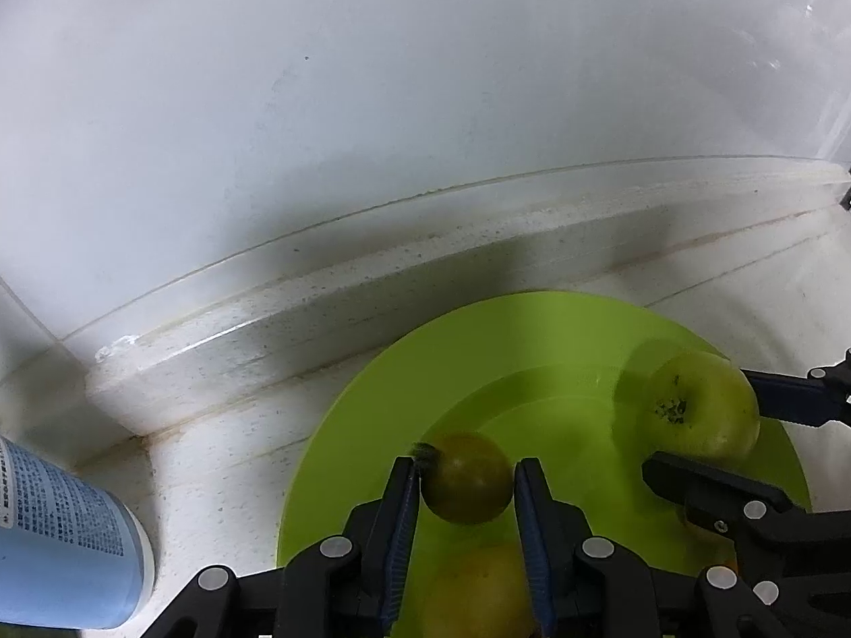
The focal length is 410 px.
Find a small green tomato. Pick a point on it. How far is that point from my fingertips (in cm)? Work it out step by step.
Where the fingertips would meet: at (465, 473), depth ~ 13.1 cm
Small green tomato: at (468, 479), depth ~ 10.5 cm
Forward = object depth - fingertip depth = 10.5 - 13.1 = -2.6 cm
Right of the fingertips ~ 0.1 cm
Down from the fingertips ~ -0.5 cm
Straight-line distance = sqrt(forward**2 + right**2 + down**2) = sqrt((-2.6)**2 + 0.1**2 + (-0.5)**2) = 2.6 cm
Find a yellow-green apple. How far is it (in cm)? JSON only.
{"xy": [479, 622], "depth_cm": 8.3}
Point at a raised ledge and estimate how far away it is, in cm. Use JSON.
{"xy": [337, 326], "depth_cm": 15.8}
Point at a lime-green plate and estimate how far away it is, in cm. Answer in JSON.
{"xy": [364, 433], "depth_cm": 14.2}
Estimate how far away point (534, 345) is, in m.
0.169
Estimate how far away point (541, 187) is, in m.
0.162
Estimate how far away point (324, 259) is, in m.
0.142
